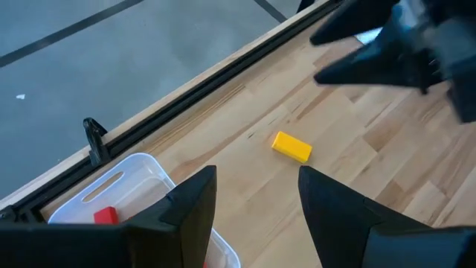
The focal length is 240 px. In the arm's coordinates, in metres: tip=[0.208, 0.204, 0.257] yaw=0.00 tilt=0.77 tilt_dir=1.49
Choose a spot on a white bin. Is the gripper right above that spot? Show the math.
White bin: at (143, 184)
Where the gripper would land: (233, 224)
Offset right in the picture ≈ -0.139 m
Offset up in the picture ≈ 0.056 m
Picture right, in the arm's axes = (cos(yaw), sin(yaw)) = (cos(0.00), sin(0.00)) = (1.000, 0.000)
Picture up, in the arm's axes = (-sin(yaw), cos(yaw)) = (0.000, 1.000)
Move = offset right × picture right + offset up × picture up = -0.139 × (1.000, 0.000) + 0.056 × (0.000, 1.000) = (-0.139, 0.056) m
Goal = tip + move = (0.208, 0.204) + (-0.139, 0.056) = (0.069, 0.260) m
Length of the move = √((-0.139)² + 0.056²) = 0.150 m
Lined up (within 0.02 m)? 0.150 ≥ 0.02, so no
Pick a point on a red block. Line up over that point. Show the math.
Red block: at (106, 215)
Where the gripper would land: (233, 224)
Offset right in the picture ≈ -0.175 m
Offset up in the picture ≈ 0.008 m
Picture right, in the arm's axes = (cos(yaw), sin(yaw)) = (cos(0.00), sin(0.00)) = (1.000, 0.000)
Picture up, in the arm's axes = (-sin(yaw), cos(yaw)) = (0.000, 1.000)
Move = offset right × picture right + offset up × picture up = -0.175 × (1.000, 0.000) + 0.008 × (0.000, 1.000) = (-0.175, 0.008) m
Goal = tip + move = (0.208, 0.204) + (-0.175, 0.008) = (0.033, 0.212) m
Length of the move = √((-0.175)² + 0.008²) = 0.175 m
Lined up already (within 0.02 m)? 0.175 ≥ 0.02, so no
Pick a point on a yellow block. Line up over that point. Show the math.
Yellow block: at (288, 145)
Where the gripper would land: (233, 224)
Offset right in the picture ≈ 0.089 m
Offset up in the picture ≈ 0.123 m
Picture right, in the arm's axes = (cos(yaw), sin(yaw)) = (cos(0.00), sin(0.00)) = (1.000, 0.000)
Picture up, in the arm's axes = (-sin(yaw), cos(yaw)) = (0.000, 1.000)
Move = offset right × picture right + offset up × picture up = 0.089 × (1.000, 0.000) + 0.123 × (0.000, 1.000) = (0.089, 0.123) m
Goal = tip + move = (0.208, 0.204) + (0.089, 0.123) = (0.297, 0.327) m
Length of the move = √(0.089² + 0.123²) = 0.152 m
Lined up already (within 0.02 m)? 0.152 ≥ 0.02, so no
